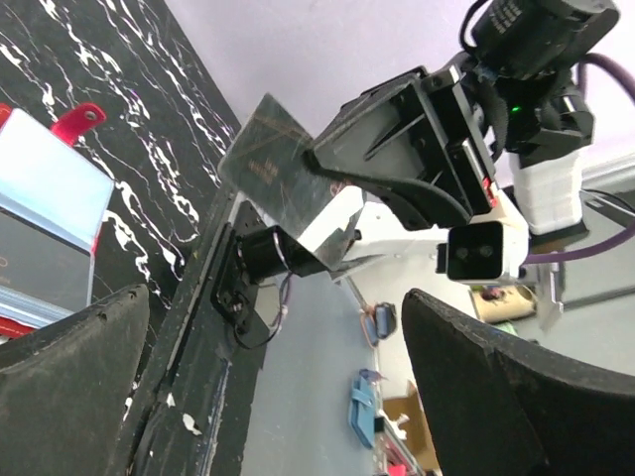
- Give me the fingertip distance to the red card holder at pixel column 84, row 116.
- Approximately 27.4cm.
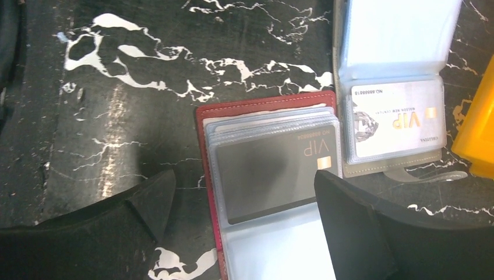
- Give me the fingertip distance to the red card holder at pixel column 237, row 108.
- Approximately 4.7cm.
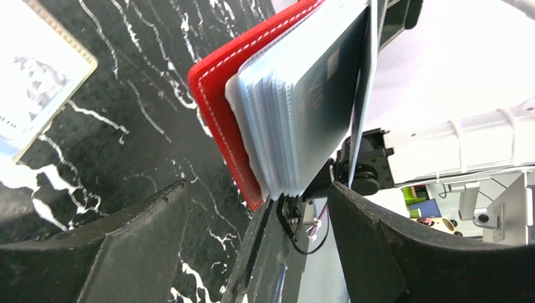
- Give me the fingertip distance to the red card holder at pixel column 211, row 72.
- Approximately 7.5cm.
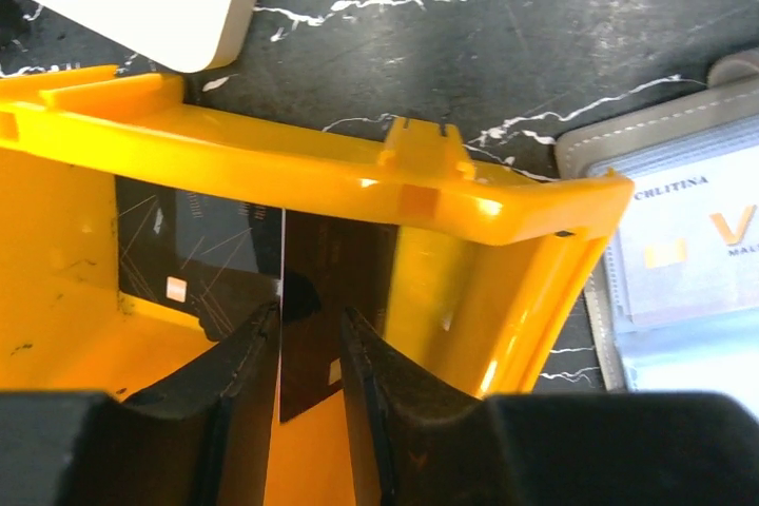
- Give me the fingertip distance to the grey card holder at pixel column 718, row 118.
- Approximately 13.0cm.
